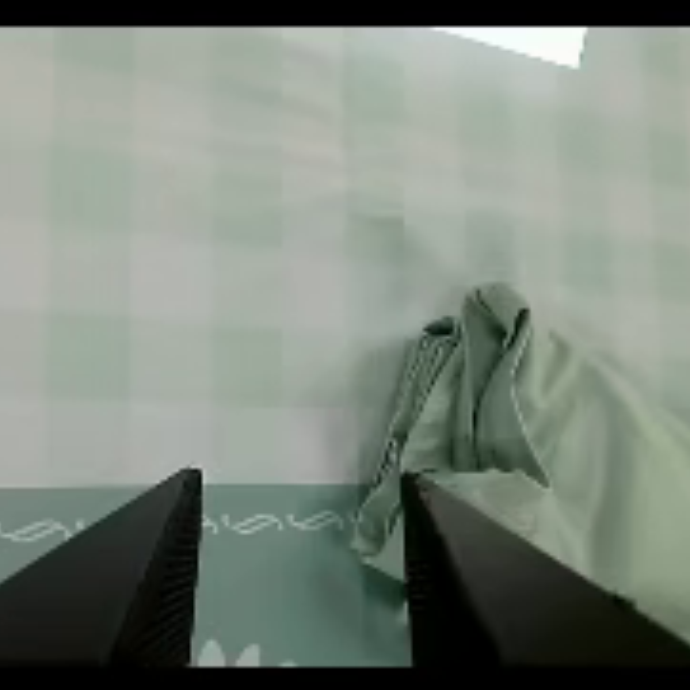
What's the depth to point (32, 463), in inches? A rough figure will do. 15 in.
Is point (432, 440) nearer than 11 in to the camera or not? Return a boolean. False
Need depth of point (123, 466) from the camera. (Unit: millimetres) 405 mm.
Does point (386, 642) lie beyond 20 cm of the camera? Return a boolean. True
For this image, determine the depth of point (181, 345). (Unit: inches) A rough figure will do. 17 in.
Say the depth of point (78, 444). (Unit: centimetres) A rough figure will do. 40 cm.
